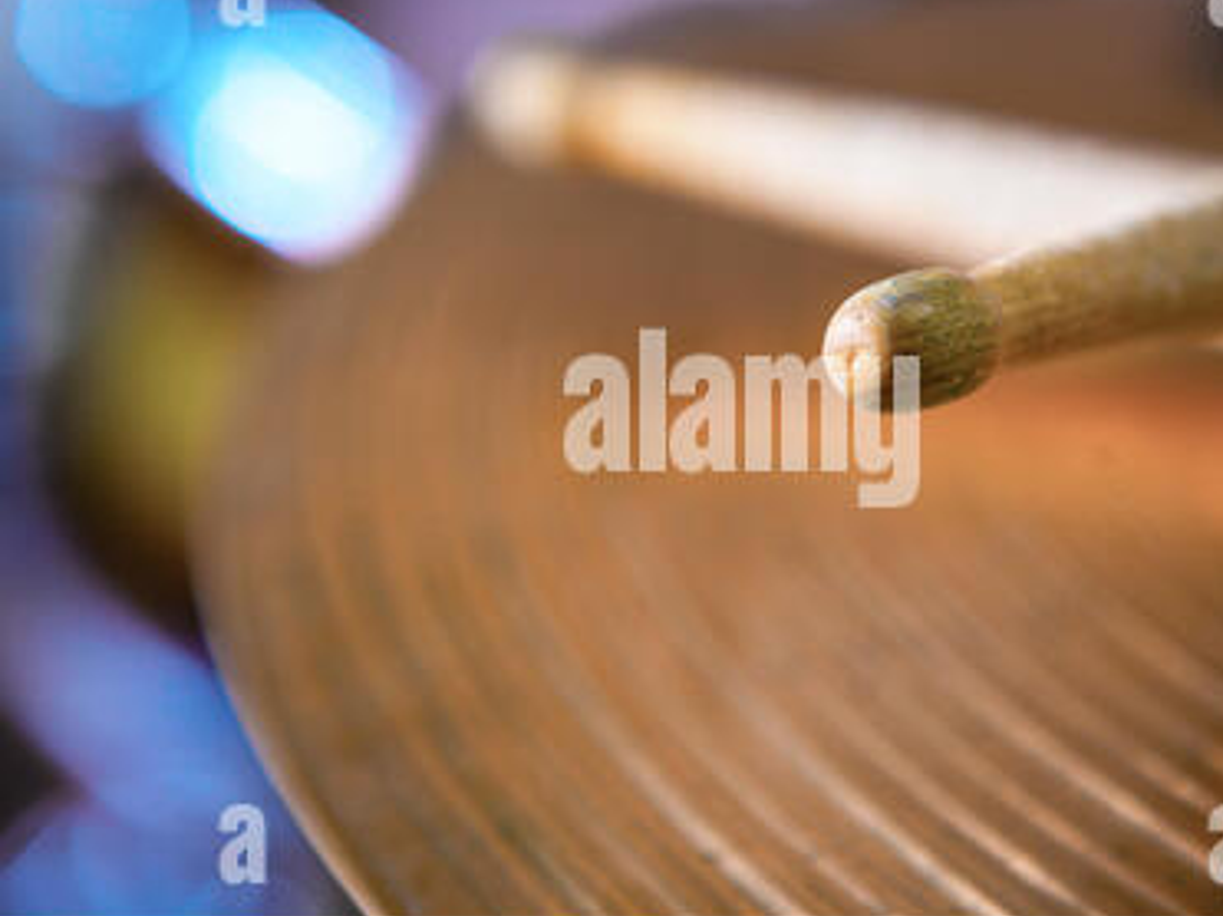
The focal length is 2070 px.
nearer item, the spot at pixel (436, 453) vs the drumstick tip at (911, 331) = The drumstick tip at (911, 331).
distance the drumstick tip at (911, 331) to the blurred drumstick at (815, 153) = 7.6 cm.
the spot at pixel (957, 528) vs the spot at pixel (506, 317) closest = The spot at pixel (957, 528).
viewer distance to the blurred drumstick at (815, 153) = 19.9 cm.
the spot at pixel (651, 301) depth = 20.6 cm.
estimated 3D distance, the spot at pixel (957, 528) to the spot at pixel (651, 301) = 4.8 cm.
